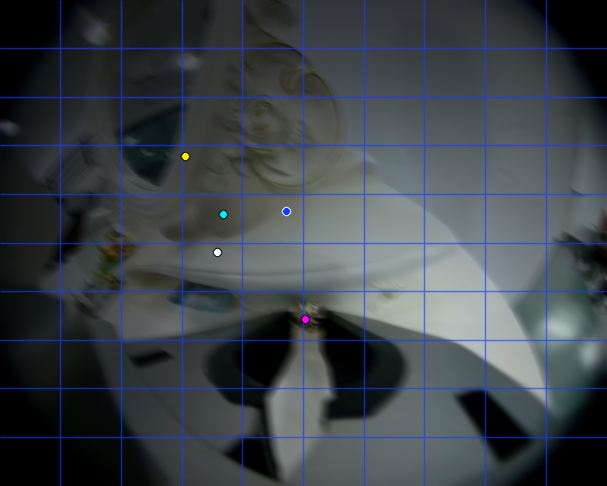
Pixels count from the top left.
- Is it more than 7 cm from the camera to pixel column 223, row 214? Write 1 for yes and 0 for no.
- 1
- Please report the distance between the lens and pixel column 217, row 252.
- 10 cm
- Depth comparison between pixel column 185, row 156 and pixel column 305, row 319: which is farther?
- pixel column 185, row 156
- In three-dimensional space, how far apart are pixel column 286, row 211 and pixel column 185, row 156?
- 18 cm
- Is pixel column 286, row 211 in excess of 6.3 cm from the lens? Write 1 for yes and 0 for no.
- 1
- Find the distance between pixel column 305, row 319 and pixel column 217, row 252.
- 9 cm
